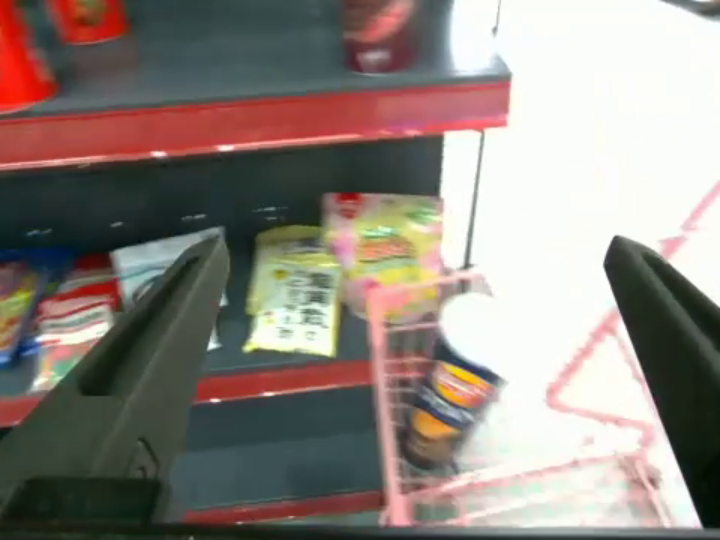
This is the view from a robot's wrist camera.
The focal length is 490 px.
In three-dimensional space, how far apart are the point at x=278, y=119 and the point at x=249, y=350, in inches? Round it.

16 in

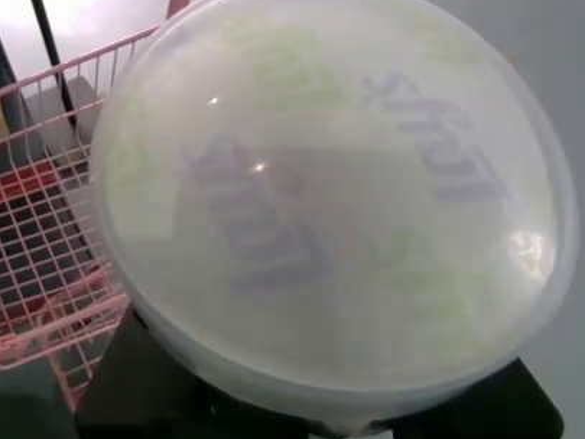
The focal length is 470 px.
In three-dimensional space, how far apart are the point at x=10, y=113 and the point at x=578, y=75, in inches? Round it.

84 in

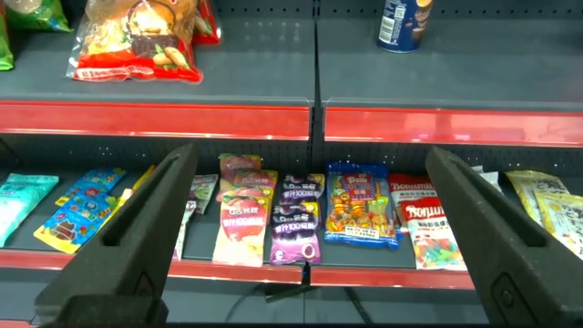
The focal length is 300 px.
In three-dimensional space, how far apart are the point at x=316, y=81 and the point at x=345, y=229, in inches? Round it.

14 in

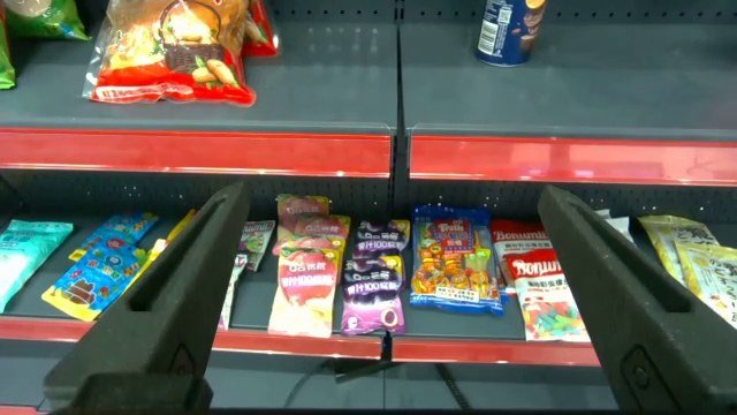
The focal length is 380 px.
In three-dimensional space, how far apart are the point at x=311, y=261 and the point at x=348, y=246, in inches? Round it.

4 in

